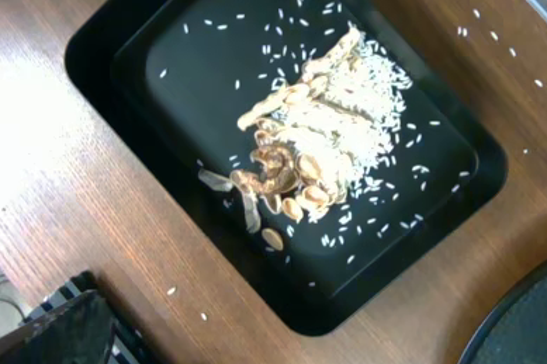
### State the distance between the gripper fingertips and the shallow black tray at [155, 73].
302 millimetres

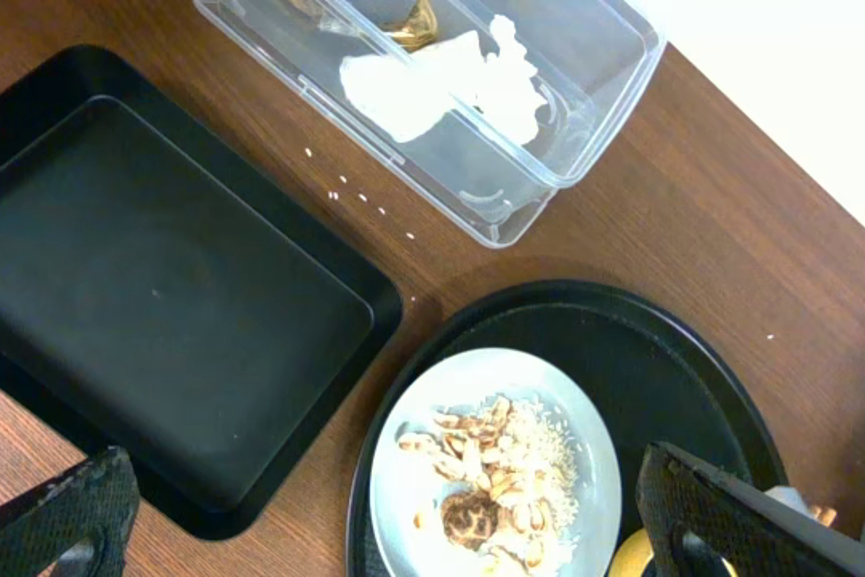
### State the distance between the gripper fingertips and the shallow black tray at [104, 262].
301 millimetres

